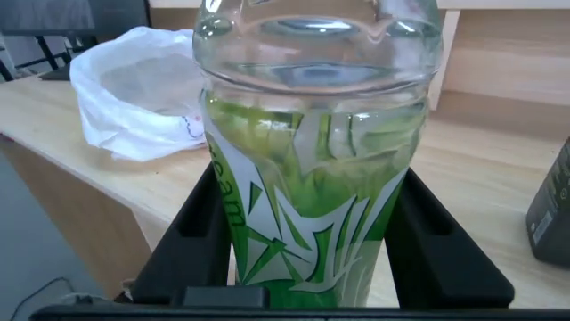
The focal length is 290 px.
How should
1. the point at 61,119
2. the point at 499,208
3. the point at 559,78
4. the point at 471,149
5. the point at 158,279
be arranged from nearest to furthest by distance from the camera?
the point at 158,279 → the point at 499,208 → the point at 471,149 → the point at 559,78 → the point at 61,119

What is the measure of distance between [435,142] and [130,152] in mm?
442

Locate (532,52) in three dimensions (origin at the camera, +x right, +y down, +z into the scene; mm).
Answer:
(398, -174, 461)

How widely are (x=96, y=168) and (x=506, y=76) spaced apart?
691 millimetres

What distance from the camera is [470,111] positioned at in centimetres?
48.1

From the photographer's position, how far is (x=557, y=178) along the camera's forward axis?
0.789 feet

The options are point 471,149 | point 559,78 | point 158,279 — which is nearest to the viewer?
point 158,279

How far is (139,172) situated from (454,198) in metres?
0.417

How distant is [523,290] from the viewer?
0.243 metres

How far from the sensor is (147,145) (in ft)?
1.407

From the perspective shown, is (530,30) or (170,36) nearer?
(530,30)

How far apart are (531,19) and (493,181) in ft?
0.957

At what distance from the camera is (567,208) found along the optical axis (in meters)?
0.221

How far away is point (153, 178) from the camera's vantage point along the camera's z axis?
1.340ft

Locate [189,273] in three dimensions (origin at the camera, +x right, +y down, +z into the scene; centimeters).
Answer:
(-2.3, 2.7, 7.1)

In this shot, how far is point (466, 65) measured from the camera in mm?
528

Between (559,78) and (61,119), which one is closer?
(559,78)

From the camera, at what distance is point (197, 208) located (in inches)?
3.59

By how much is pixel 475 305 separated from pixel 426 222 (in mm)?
26

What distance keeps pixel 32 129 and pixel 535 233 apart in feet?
2.644

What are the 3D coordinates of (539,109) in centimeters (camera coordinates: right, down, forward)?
(41.2, -8.3, 46.3)

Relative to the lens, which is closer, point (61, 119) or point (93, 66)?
point (93, 66)

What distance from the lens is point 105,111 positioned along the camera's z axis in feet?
1.465
